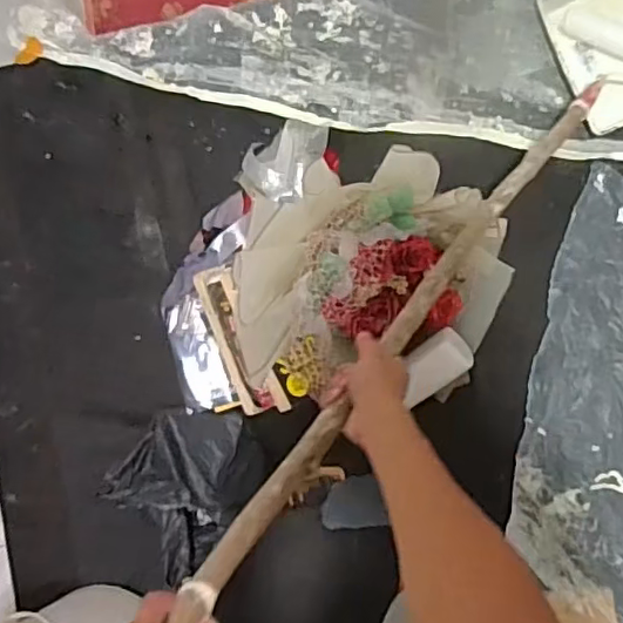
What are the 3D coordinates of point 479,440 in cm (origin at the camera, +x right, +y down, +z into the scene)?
(30.6, 23.2, 119.7)

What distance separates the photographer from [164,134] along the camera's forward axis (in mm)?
1384

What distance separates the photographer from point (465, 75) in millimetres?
1246

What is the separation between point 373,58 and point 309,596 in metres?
1.033

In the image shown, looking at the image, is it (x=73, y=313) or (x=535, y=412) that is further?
(x=73, y=313)

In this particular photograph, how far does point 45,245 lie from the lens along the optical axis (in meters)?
1.399

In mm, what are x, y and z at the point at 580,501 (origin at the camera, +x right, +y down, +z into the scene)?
(470, 330, 1144)

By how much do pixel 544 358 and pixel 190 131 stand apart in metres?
0.819

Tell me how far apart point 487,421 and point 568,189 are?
1.522 feet

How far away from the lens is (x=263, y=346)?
112.6 cm

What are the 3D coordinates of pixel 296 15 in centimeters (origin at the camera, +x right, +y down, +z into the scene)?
(-2.5, -57.9, 131.4)

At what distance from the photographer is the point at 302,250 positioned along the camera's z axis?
110.5cm

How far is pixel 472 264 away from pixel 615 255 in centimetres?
26.8

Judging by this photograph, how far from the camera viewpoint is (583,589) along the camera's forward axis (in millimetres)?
1135

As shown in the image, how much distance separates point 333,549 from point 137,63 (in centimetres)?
103.3

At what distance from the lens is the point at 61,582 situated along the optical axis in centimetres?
124.2

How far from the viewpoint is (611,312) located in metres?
1.187

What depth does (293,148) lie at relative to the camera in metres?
1.237

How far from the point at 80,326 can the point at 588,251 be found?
39.60 inches
